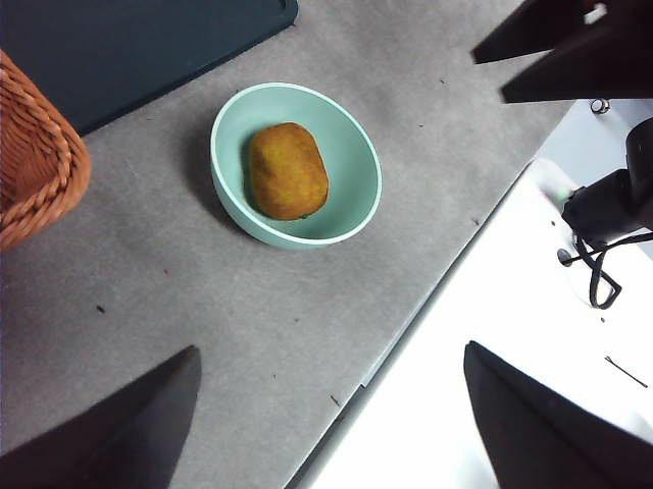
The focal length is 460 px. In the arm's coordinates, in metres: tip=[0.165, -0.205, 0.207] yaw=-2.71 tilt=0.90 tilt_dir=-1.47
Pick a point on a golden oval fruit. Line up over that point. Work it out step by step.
Golden oval fruit: pixel (289, 170)
Where the gripper would land: (220, 428)
Offset right in the picture ≈ 0.021 m
Offset up in the picture ≈ 0.159 m
Picture right, in the arm's axes = (cos(yaw), sin(yaw)) = (cos(-2.71), sin(-2.71)) = (-0.908, -0.418)
Picture up, in the arm's axes = (-sin(yaw), cos(yaw)) = (0.418, -0.908)
Move = offset right × picture right + offset up × picture up = 0.021 × (-0.908, -0.418) + 0.159 × (0.418, -0.908) = (0.047, -0.153) m
Goal = tip + move = (0.165, -0.205) + (0.047, -0.153) = (0.212, -0.358) m
Length of the move = √(0.047² + (-0.153)²) = 0.160 m
Already lined up (within 0.02 m)? 0.160 ≥ 0.02, so no
